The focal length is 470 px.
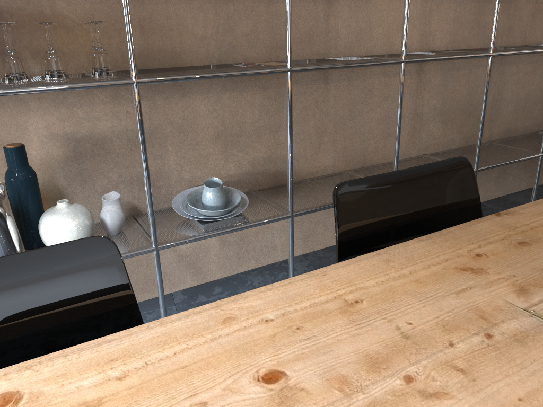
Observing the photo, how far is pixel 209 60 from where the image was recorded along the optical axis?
194 centimetres

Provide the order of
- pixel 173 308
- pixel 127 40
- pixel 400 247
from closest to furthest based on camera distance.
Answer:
pixel 400 247
pixel 127 40
pixel 173 308

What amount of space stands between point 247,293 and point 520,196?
3.02 meters

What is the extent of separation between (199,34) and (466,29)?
1.59 meters

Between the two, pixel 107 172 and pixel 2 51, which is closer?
pixel 2 51

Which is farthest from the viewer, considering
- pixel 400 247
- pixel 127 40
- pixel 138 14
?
pixel 138 14

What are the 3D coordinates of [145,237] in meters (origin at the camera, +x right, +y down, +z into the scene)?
(-0.46, 0.13, 1.74)

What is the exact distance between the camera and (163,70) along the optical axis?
1735 millimetres

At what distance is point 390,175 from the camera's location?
107 centimetres

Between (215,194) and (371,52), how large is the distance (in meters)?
1.14

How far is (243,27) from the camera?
77.5 inches

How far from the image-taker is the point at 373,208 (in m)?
1.03

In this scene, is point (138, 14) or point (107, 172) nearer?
point (138, 14)

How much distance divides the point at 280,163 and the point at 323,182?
0.77 feet

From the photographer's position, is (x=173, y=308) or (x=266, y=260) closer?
(x=173, y=308)

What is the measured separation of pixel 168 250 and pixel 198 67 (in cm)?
81

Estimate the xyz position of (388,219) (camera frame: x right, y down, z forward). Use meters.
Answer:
(0.26, 0.04, 1.06)

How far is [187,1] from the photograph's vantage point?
183 cm

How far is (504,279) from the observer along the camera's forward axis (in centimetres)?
80

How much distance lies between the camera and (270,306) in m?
0.74

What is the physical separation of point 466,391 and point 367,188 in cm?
54

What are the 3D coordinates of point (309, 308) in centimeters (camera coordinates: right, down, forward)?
(6, 16, 73)

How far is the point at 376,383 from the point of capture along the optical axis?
57 centimetres
